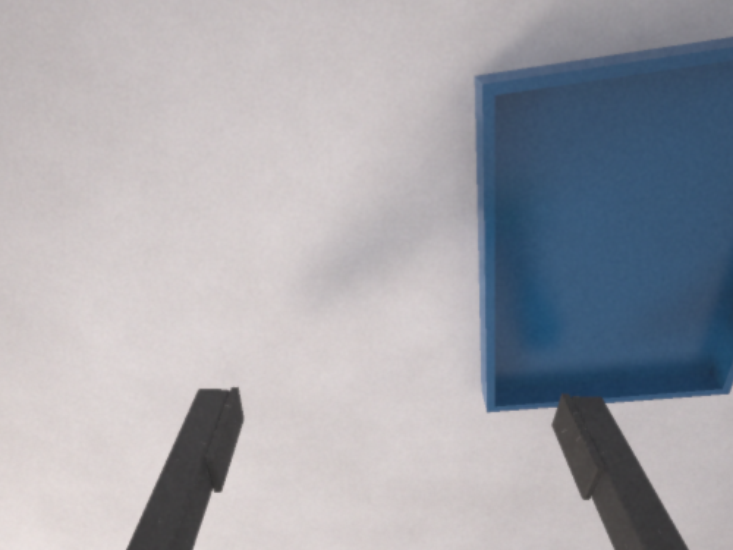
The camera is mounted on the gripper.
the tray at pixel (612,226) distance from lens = 12.1 cm
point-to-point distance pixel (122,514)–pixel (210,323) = 12.9 cm
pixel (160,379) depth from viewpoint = 16.2 cm
